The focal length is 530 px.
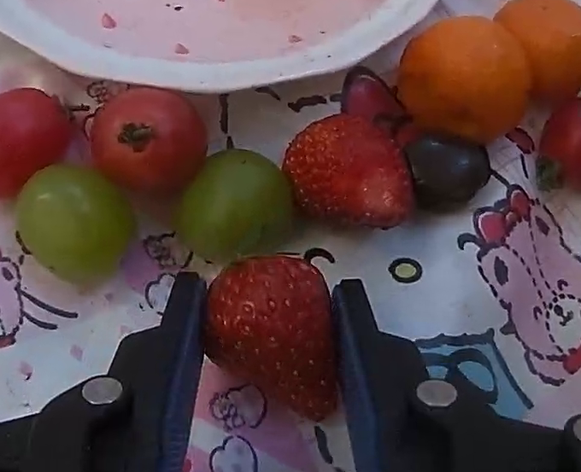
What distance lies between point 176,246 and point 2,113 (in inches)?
2.44

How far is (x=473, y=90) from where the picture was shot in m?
0.142

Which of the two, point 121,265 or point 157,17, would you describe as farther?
point 157,17

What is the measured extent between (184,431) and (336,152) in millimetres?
81

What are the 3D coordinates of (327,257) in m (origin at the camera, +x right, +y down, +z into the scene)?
(0.010, 0.006, 0.147)

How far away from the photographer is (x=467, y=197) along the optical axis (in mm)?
152

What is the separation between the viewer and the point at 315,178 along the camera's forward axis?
0.137m

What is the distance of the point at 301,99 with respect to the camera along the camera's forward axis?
0.164m

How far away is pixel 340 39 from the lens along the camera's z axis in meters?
0.154

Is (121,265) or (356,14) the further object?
(356,14)

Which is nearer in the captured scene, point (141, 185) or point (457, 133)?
point (141, 185)

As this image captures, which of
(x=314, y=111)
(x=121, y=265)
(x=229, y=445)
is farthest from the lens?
(x=314, y=111)

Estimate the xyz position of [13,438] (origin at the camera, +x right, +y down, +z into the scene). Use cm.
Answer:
(-4.2, 3.3, 7.0)

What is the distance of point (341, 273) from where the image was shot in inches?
5.68

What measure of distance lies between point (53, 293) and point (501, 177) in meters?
0.141

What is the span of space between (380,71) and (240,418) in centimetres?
11.9

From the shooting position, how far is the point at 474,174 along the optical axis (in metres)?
0.152

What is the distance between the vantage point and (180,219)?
0.450ft

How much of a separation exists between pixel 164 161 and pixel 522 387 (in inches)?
4.57

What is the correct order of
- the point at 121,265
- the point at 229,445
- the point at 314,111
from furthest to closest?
the point at 314,111 > the point at 121,265 > the point at 229,445

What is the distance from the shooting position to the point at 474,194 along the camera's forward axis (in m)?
0.155

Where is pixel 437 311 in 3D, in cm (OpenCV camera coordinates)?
(4.0, 2.1, 13.8)

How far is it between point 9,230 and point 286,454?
3.81 inches
